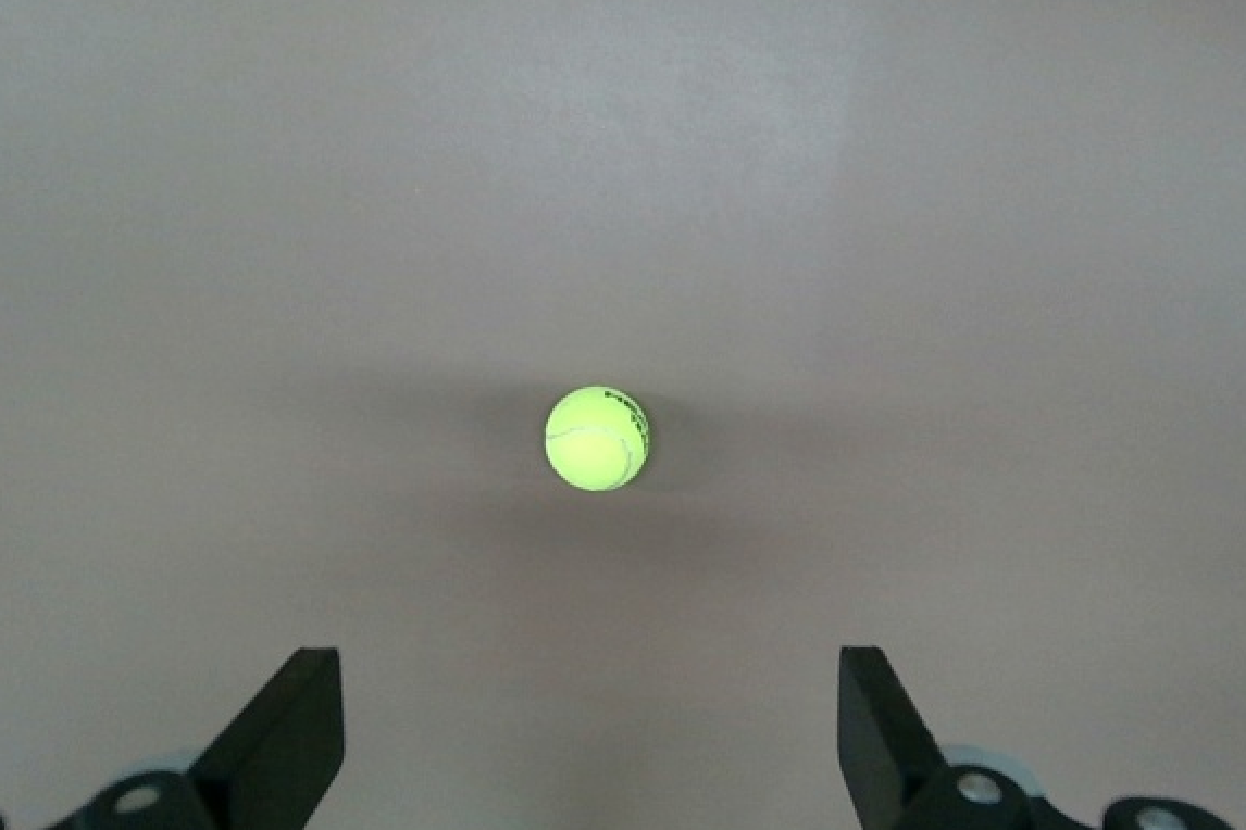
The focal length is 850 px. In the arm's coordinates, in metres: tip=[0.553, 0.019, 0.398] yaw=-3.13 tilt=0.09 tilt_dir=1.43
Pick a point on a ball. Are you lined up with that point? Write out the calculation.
Ball: pixel (599, 437)
Spot straight below the gripper: (638, 337)
Offset right in the image: about -0.023 m
Offset up in the image: about -0.047 m
Image right, in the arm's axes = (cos(yaw), sin(yaw)) = (cos(-3.13), sin(-3.13)) = (-1.000, -0.012)
Image up, in the arm's axes = (-sin(yaw), cos(yaw)) = (0.012, -1.000)
Move = offset right * image right + offset up * image up = -0.023 * (-1.000, -0.012) + (-0.047) * (0.012, -1.000) = (0.022, 0.047) m
New position = tip + move = (0.553, 0.019) + (0.022, 0.047) = (0.575, 0.066) m
Distance to move = sqrt(0.022^2 + 0.047^2) = 0.052 m
Lined up (within 0.02 m)? 0.052 >= 0.02, so no
